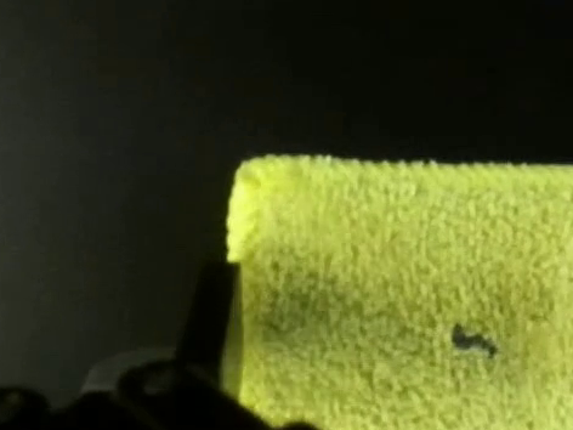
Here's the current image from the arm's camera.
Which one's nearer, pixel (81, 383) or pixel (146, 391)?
Pixel (146, 391).
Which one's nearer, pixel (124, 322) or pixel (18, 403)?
Pixel (18, 403).
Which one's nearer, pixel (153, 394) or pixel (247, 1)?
Pixel (153, 394).
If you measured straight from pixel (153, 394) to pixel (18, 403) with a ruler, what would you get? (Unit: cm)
1.6 centimetres.
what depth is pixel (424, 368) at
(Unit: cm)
16.7 centimetres.
